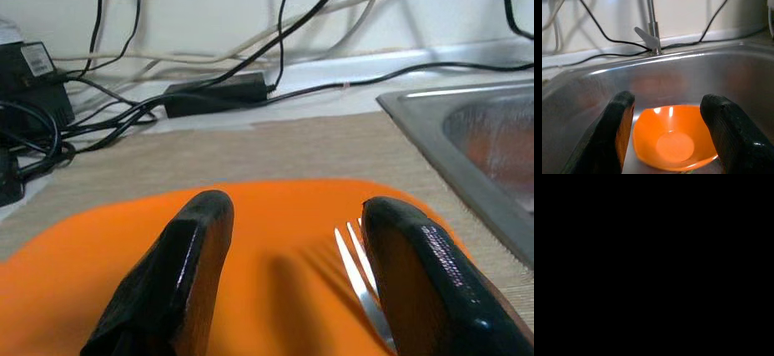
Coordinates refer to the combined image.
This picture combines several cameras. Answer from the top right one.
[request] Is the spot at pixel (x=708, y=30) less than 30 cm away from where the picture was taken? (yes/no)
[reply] No
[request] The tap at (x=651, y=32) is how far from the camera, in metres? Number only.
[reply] 0.401
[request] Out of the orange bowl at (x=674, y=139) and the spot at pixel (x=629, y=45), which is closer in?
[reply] orange bowl at (x=674, y=139)
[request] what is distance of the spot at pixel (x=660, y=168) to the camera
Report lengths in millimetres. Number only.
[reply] 252
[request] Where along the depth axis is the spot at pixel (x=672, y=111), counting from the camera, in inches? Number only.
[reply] 15.3
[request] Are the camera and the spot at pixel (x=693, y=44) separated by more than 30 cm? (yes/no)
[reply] Yes
